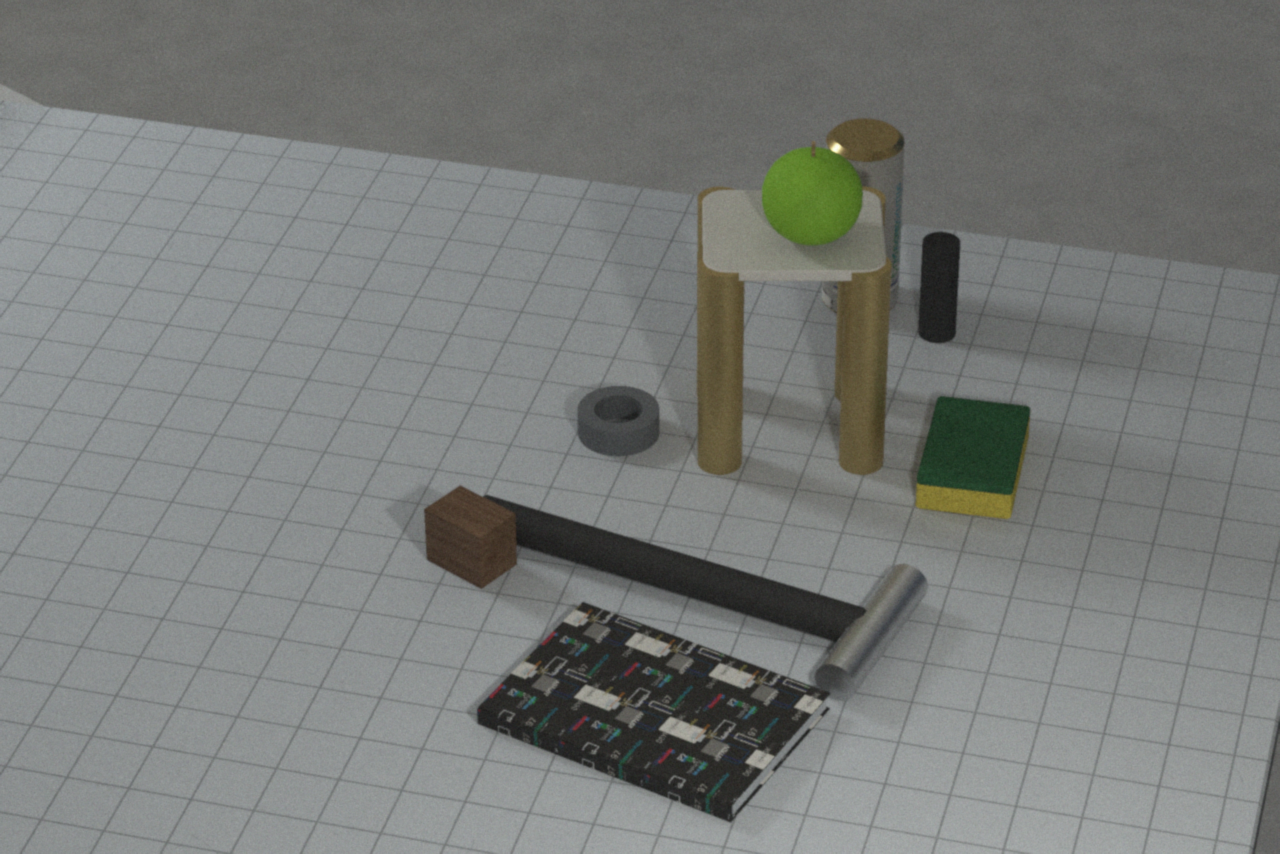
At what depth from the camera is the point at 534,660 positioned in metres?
2.224

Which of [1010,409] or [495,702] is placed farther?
[1010,409]

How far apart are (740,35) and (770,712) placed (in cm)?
240.5

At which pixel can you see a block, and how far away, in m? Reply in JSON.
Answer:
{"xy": [470, 536], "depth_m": 2.285}

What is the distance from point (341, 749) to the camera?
217.7 centimetres

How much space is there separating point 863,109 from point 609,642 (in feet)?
7.191

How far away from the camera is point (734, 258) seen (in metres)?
2.327

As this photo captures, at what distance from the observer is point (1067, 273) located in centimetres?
259.5

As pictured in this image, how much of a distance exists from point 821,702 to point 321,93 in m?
2.321

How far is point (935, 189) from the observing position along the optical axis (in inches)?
165.51

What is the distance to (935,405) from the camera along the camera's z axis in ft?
7.938

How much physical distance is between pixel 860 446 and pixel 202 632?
1.452 feet

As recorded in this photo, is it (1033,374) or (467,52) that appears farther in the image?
(467,52)

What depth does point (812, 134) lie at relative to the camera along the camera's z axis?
169.51 inches

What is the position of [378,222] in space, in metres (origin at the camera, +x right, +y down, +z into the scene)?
(-0.188, -0.147, 2.655)

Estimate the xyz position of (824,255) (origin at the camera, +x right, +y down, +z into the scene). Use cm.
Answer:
(11.6, -10.8, 232.9)

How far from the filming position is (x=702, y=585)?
2274mm

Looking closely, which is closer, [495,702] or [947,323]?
[495,702]
